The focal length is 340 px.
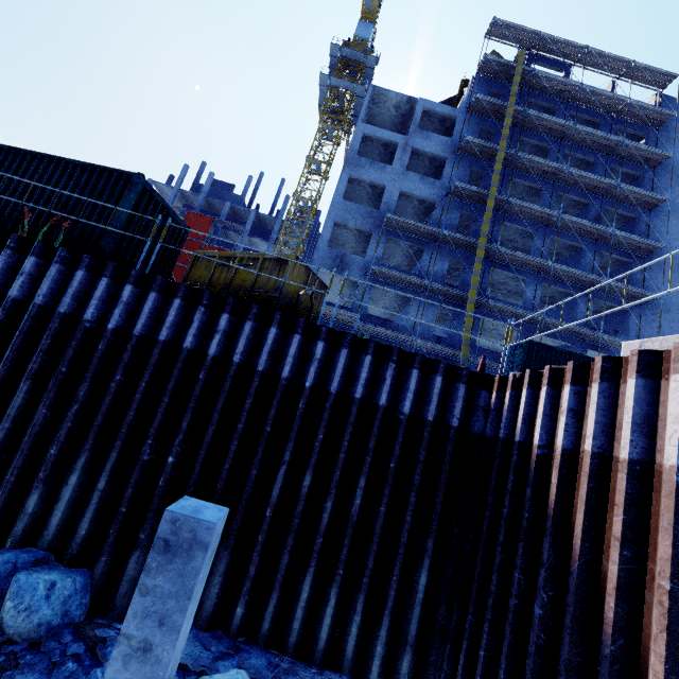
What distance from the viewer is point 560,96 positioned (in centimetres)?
2823

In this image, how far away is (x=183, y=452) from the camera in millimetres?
6320

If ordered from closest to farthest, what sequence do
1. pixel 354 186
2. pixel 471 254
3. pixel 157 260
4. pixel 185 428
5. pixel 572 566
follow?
pixel 572 566 → pixel 185 428 → pixel 157 260 → pixel 471 254 → pixel 354 186

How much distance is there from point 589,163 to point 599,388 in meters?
34.1

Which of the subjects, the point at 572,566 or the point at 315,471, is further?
the point at 315,471

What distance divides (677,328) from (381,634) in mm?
31583

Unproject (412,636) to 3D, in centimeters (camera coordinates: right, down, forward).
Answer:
(127, 518, 593)

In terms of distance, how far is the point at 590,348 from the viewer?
79.8 ft

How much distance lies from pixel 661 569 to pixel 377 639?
481 cm

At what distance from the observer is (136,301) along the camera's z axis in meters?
6.86

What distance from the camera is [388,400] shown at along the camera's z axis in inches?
267

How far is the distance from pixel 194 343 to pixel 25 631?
4.74m

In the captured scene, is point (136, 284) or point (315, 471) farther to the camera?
point (136, 284)

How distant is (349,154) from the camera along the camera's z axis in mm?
26062

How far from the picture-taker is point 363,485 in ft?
20.9

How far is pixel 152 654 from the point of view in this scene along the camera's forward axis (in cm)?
357

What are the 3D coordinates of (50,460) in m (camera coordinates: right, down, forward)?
(-5.16, 2.17, 6.06)

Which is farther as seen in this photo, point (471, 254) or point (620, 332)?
point (620, 332)

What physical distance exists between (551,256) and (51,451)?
112ft

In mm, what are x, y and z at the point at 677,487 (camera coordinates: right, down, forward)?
(3081, 1350, 3096)

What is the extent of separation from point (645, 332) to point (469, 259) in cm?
1395

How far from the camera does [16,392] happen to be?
20.8ft

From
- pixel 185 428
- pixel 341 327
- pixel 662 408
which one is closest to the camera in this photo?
pixel 662 408
